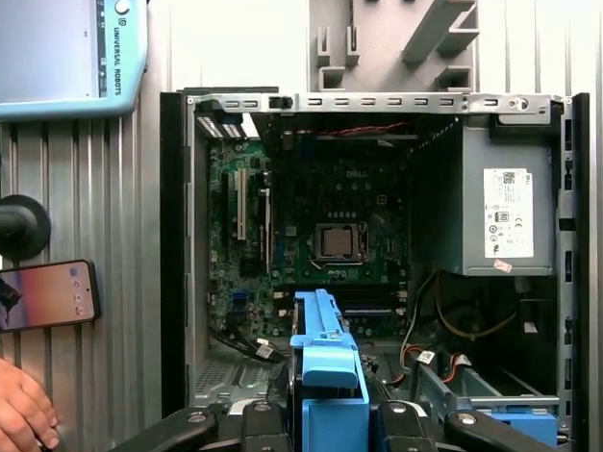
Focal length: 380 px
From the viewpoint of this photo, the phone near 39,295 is 46.9cm away.
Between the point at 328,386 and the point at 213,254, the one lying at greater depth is the point at 213,254.
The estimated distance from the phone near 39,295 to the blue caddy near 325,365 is 48.3cm.
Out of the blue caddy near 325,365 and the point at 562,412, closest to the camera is the blue caddy near 325,365.
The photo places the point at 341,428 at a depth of 12.0cm.
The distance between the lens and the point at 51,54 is 45.6cm.
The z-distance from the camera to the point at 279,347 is 44.1cm.
